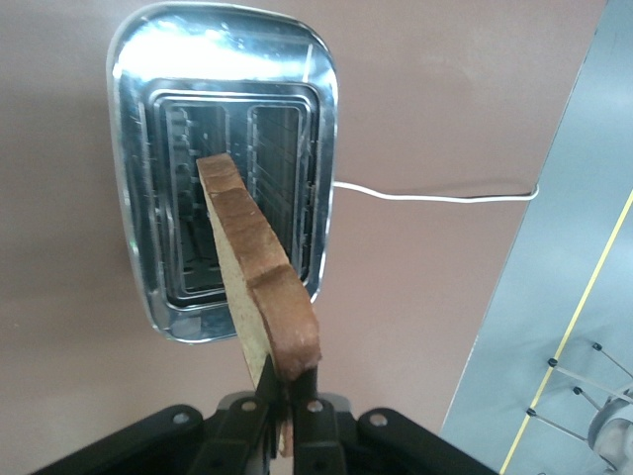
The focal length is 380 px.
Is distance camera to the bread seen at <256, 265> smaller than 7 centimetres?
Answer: No
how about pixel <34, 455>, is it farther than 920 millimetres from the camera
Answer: No
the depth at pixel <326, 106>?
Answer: ~28.0 centimetres
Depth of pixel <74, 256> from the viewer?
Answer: ~42.4 centimetres
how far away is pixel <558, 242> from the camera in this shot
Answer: ~218.1 centimetres
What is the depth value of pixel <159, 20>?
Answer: ~22.2 centimetres
